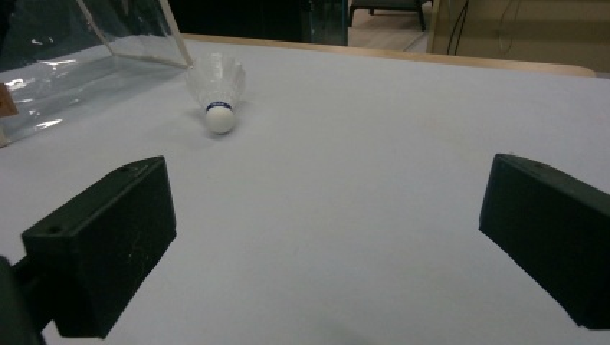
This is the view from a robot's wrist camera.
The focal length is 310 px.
The breadth of the white plastic shuttlecock is about 0.05 meters.
The distance between the lens and the white plastic shuttlecock is 0.30 meters.
